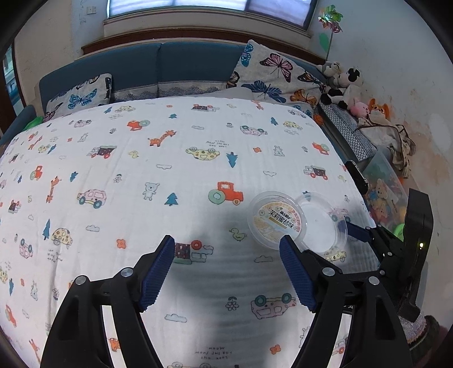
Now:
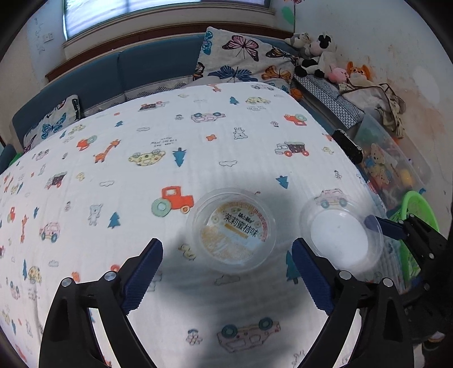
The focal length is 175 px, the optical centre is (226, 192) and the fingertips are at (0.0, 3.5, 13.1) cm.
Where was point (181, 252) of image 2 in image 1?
[231, 234]
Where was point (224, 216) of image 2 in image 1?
[269, 211]
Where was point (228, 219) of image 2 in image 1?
[271, 214]
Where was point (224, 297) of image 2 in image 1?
[260, 272]
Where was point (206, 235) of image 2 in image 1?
[256, 223]
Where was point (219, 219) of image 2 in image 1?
[265, 213]
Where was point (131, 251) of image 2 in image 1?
[188, 227]
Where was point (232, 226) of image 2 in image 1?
[274, 219]
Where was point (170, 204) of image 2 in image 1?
[224, 195]
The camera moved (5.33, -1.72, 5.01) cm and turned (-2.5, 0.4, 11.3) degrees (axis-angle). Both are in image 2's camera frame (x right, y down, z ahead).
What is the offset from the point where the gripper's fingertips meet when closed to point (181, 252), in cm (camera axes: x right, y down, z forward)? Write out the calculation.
Same point in image 1: (231, 234)
Lens distortion: small
Corrected for the turn = (231, 234) rotated by (2.5, -0.4, -11.3) degrees = (237, 224)
Disparity in x = 237 − 181 = 56 px
Pixels from centre = 237 − 226 = 11 px
Depth = (focal length × move right − pixels from centre × move ahead) ÷ disparity = (175 × 5.33 − 11 × 5.01) ÷ 56 = (932.75 − 55.11) ÷ 56 = 877.64 ÷ 56 = 15.7 cm
Right of the camera ≈ -4.3 cm
Down from the camera ≈ 5.8 cm
Offset = (right, down, depth) − fingertips = (-4.3, 5.8, 15.7) − (0.0, 3.5, 13.1) = (-4.3, 2.3, 2.6) cm
Is that point where the fingertips would close? no
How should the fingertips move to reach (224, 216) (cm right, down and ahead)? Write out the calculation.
Same point in image 1: (269, 211)
Lens distortion: small
Corrected for the turn = (269, 211) rotated by (2.5, -0.4, -11.3) degrees = (270, 195)
Disparity in x = 270 − 224 = 46 px
Pixels from centre = 270 − 226 = 44 px
Depth = (focal length × move right − pixels from centre × move ahead) ÷ disparity = (175 × 5.33 − 44 × 5.01) ÷ 46 = (932.75 − 220.44) ÷ 46 = 712.31 ÷ 46 = 15.5 cm
Right of the camera = (x − centre x) × depth ÷ focal length = (224 − 226) × 15.5 ÷ 175 = -0.2 cm
Down from the camera = (y − centre y) × depth ÷ focal length = (216 − 192) × 15.5 ÷ 175 = 2.1 cm
Offset = (right, down, depth) − fingertips = (-0.2, 2.1, 15.5) − (0.0, 3.5, 13.1) = (-0.2, -1.4, 2.4) cm
Is that point where the fingertips would close? no
